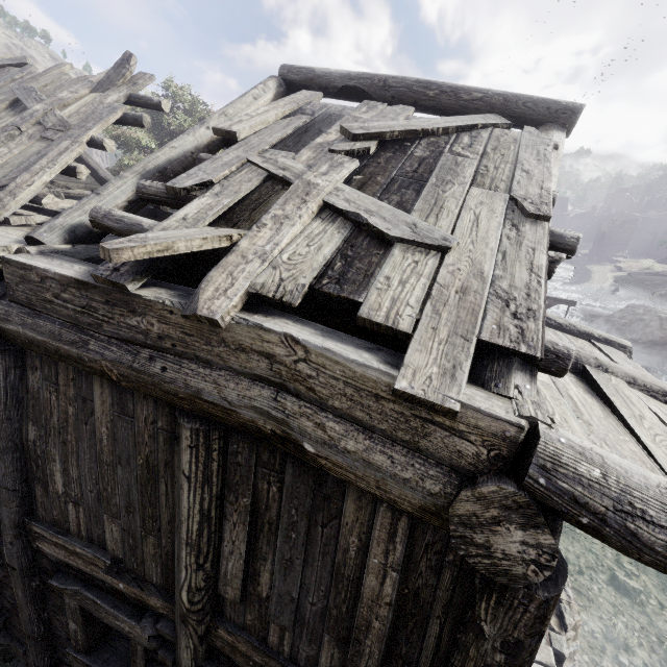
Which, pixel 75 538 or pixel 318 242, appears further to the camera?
pixel 75 538

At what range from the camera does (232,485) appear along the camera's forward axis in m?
2.60

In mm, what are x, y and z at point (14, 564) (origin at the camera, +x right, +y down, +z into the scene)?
(-3736, 2700, 3900)

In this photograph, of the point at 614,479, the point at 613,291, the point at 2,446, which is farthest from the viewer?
the point at 613,291

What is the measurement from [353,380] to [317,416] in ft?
1.16

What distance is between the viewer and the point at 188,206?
3.11 meters

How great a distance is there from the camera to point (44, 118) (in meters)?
5.94

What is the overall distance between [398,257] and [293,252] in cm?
83

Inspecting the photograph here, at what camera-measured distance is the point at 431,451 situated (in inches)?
77.1

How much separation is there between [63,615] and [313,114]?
737 centimetres

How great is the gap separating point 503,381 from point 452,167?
2.50 metres

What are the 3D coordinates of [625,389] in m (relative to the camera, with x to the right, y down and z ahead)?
(2.80, 0.53, 3.20)

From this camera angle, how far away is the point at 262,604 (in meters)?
2.87

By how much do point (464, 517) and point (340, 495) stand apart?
84cm

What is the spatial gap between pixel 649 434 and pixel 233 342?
10.3ft

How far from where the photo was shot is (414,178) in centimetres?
357

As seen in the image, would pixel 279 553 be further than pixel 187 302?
Yes

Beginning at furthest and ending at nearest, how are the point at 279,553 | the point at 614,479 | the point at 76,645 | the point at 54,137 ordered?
1. the point at 54,137
2. the point at 76,645
3. the point at 279,553
4. the point at 614,479

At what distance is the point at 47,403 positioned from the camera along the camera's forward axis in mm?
3232

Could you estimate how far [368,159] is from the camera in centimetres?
388

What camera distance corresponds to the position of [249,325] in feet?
7.36

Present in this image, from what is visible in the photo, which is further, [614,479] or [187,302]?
[187,302]

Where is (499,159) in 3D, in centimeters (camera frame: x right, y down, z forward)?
(195, -203, 391)
